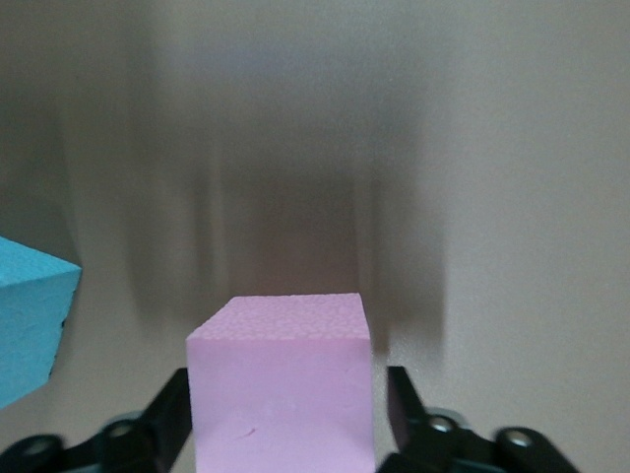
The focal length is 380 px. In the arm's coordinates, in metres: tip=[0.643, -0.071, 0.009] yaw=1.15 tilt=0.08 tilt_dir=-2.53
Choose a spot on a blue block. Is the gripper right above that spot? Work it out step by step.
Blue block: at (37, 281)
Going straight down, the gripper lands at: (292, 376)
Gap right in the picture: about -0.105 m
Gap up in the picture: about 0.043 m
Picture right, in the arm's axes = (cos(yaw), sin(yaw)) = (cos(1.15), sin(1.15)) = (0.408, 0.913)
Picture up, in the arm's axes = (-sin(yaw), cos(yaw)) = (-0.913, 0.408)
Move = gap right * picture right + gap up * picture up = -0.105 * (0.408, 0.913) + 0.043 * (-0.913, 0.408) = (-0.082, -0.078) m
New position = tip + move = (0.643, -0.071) + (-0.082, -0.078) = (0.561, -0.149) m
Distance to move = sqrt((-0.082)^2 + (-0.078)^2) = 0.113 m
Lined up (within 0.02 m)? 0.113 >= 0.02, so no
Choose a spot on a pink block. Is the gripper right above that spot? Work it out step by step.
Pink block: at (281, 365)
Going straight down, the gripper lands at: (292, 376)
Gap right in the picture: about 0.003 m
Gap up in the picture: about 0.024 m
Picture right, in the arm's axes = (cos(yaw), sin(yaw)) = (cos(1.15), sin(1.15)) = (0.408, 0.913)
Picture up, in the arm's axes = (-sin(yaw), cos(yaw)) = (-0.913, 0.408)
Move = gap right * picture right + gap up * picture up = 0.003 * (0.408, 0.913) + 0.024 * (-0.913, 0.408) = (-0.021, 0.013) m
New position = tip + move = (0.643, -0.071) + (-0.021, 0.013) = (0.622, -0.058) m
Distance to move = sqrt((-0.021)^2 + 0.013^2) = 0.025 m
Lined up (within 0.02 m)? 0.025 >= 0.02, so no
